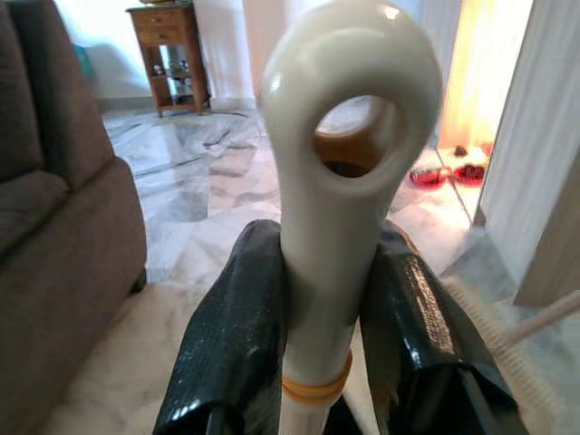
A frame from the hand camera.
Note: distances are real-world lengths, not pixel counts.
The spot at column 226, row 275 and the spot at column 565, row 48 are 107.1 cm apart.
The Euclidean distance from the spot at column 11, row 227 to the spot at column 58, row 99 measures 29.3 cm.
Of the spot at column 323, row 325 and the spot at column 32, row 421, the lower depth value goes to the spot at column 323, row 325.
